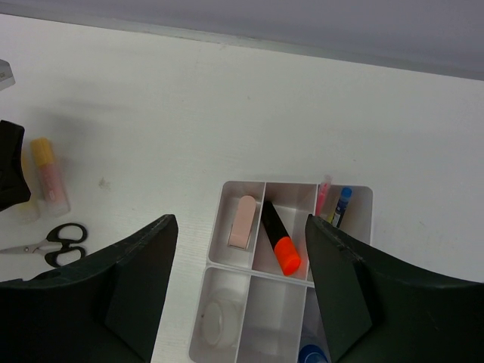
**Question:** Seen from the camera, does reaching the pink pen at x=325, y=185 from its left put the hand between the pink eraser at x=246, y=209 and the pink pen at x=325, y=185?
**Answer:** Yes.

**Question:** Scanning the image column by column from left to right, which do you reach first, the pink pen at x=325, y=185 or the pink eraser at x=246, y=209?
**Answer:** The pink eraser.

